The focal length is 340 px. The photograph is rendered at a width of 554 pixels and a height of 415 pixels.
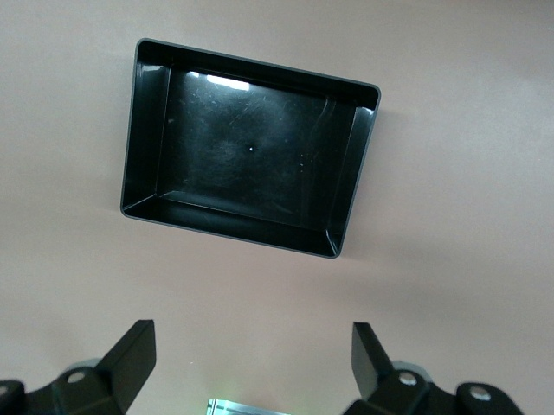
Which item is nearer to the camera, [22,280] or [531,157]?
[531,157]

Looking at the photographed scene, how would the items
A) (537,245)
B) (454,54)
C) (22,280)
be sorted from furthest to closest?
1. (22,280)
2. (537,245)
3. (454,54)

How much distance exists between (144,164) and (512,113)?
580 millimetres

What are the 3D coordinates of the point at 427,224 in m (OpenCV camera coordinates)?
(0.251, 0.026, 0.567)

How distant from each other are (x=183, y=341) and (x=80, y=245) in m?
0.263

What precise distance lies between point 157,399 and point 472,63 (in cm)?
83.1

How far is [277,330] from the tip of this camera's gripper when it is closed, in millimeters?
489

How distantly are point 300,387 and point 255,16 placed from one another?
2.174ft

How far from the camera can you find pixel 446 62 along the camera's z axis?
511 mm

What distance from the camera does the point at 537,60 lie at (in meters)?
0.504

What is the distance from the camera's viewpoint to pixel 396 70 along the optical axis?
517mm

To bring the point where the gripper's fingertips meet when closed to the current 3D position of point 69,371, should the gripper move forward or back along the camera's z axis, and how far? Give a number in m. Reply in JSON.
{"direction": "back", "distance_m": 0.056}

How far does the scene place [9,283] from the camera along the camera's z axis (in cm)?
62.8

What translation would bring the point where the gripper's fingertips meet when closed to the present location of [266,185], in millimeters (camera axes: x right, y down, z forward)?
(-11, -99, 399)

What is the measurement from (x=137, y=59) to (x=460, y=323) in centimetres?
67.6

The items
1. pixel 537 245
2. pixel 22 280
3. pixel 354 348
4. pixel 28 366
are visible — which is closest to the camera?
pixel 354 348

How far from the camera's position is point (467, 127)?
530 mm

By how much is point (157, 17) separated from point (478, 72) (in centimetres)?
50.4

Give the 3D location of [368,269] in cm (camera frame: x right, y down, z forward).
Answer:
(15.7, 10.7, 58.9)

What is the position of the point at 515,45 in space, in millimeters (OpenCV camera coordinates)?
(356, -247, 501)

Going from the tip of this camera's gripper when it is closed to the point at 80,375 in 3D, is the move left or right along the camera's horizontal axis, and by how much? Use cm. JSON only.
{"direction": "left", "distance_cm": 5.4}

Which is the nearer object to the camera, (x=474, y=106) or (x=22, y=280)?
(x=474, y=106)

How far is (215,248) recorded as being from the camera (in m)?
0.594

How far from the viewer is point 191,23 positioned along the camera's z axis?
20.29 inches

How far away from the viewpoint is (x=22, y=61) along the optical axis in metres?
0.539

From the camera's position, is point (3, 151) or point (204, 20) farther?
point (3, 151)

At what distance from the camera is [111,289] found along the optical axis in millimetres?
621
